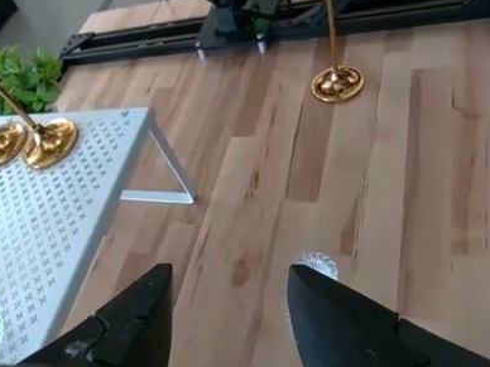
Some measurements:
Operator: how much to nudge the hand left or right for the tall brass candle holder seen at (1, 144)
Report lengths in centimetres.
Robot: Left by 22.4 centimetres
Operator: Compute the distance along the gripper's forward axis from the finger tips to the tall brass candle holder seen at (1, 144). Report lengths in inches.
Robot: 14.2 inches
